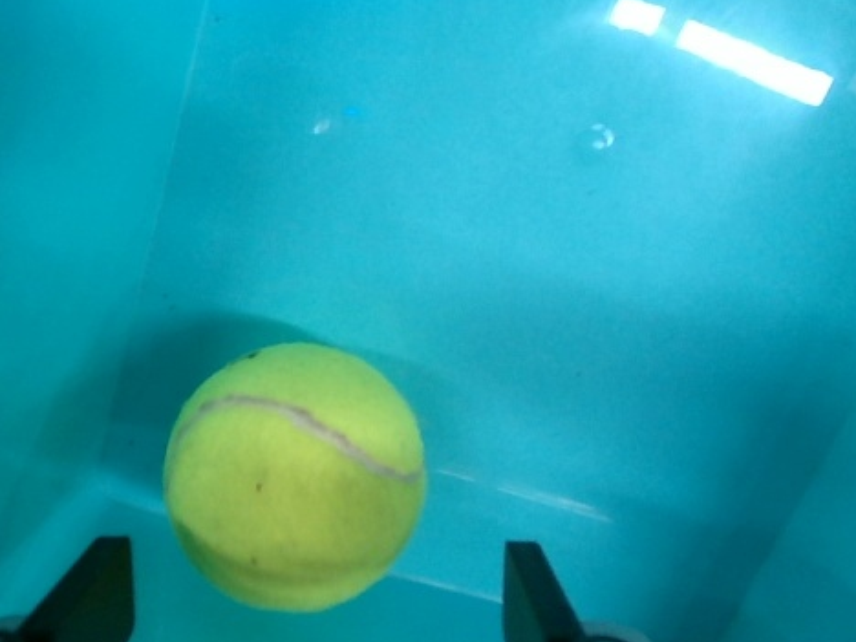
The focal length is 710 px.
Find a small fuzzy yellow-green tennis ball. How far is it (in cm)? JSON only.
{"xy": [293, 474], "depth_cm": 15.9}
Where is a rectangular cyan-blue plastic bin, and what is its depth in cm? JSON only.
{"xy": [549, 103], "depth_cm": 18.7}
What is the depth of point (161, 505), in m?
0.220
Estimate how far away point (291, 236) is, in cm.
19.7
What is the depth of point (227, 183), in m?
0.192
